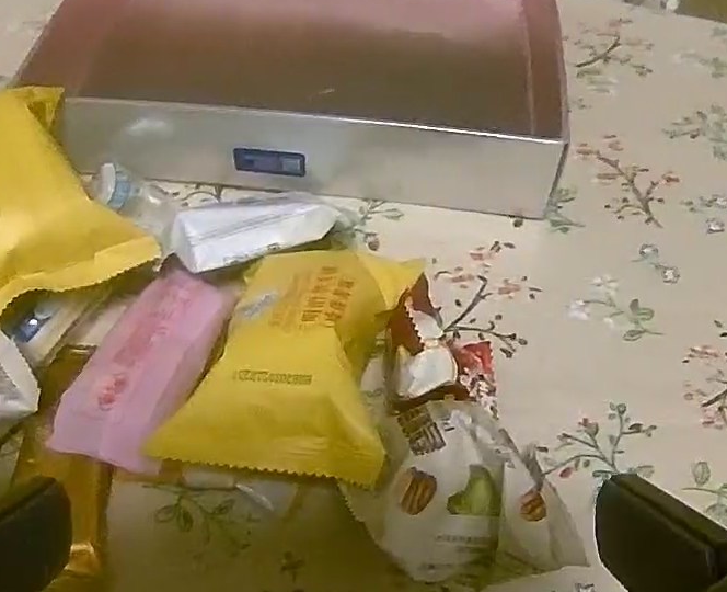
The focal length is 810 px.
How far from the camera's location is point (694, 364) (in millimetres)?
318

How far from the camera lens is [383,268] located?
289mm

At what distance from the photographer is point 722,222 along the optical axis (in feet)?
1.219

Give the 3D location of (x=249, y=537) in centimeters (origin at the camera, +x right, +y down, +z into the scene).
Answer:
(-3.8, 8.2, 26.5)

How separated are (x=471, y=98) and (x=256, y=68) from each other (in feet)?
0.374

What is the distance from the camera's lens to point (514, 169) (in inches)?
13.32

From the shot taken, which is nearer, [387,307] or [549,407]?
[387,307]

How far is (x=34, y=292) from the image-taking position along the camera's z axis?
10.84 inches

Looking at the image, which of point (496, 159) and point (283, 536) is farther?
point (496, 159)

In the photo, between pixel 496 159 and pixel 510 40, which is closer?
pixel 496 159

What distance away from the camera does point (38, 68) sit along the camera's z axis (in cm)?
36.1

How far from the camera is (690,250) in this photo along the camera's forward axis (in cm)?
35.8

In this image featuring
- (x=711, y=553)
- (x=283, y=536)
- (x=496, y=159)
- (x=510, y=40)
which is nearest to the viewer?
(x=711, y=553)

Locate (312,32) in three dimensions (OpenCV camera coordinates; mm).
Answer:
(-28, -148, 441)

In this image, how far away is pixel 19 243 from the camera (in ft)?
0.886

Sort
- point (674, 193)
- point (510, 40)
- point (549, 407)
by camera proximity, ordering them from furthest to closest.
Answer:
point (510, 40) → point (674, 193) → point (549, 407)

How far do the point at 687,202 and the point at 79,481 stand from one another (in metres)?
0.301

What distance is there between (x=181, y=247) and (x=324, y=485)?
104 mm

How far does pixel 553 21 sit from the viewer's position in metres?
0.384

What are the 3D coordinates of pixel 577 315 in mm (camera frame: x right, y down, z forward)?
(89, 8, 331)

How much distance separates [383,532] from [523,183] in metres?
0.178

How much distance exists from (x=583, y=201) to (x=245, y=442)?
21.1 centimetres

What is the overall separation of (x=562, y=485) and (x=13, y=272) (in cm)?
21.1
